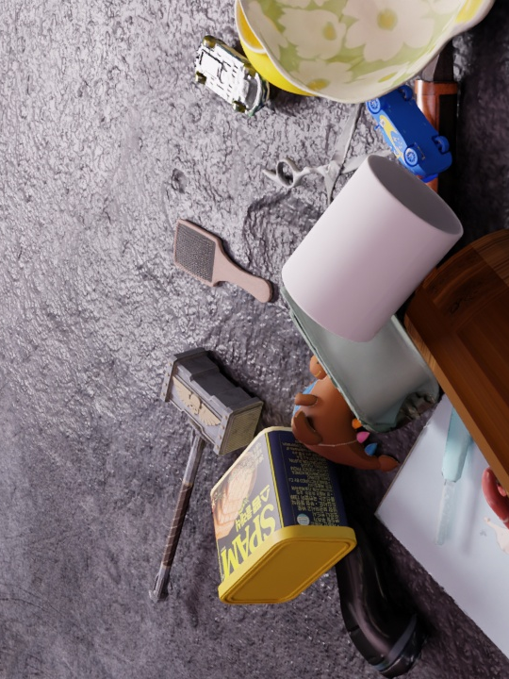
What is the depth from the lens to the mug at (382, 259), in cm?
55.0
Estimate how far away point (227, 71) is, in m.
0.702
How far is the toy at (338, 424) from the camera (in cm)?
70.8
